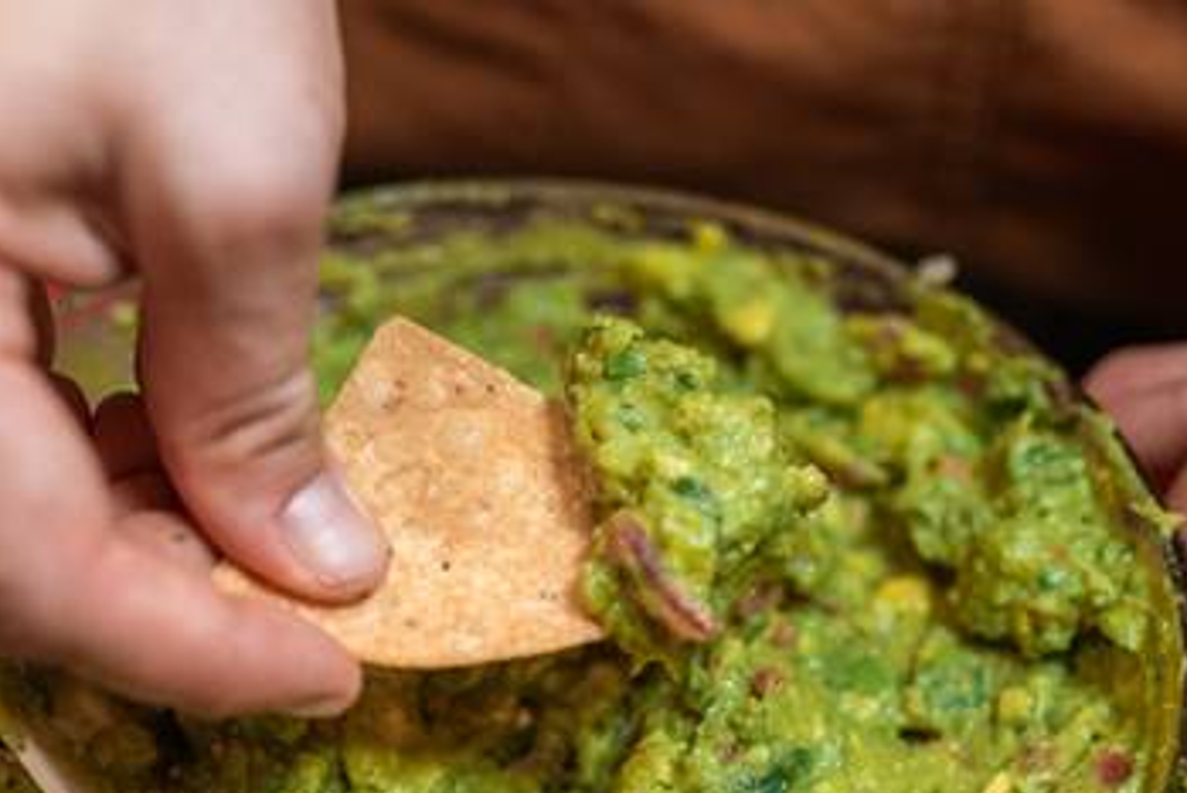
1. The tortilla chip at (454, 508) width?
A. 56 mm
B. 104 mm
A. 56 mm
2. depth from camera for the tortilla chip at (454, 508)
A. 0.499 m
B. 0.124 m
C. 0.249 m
A. 0.499 m
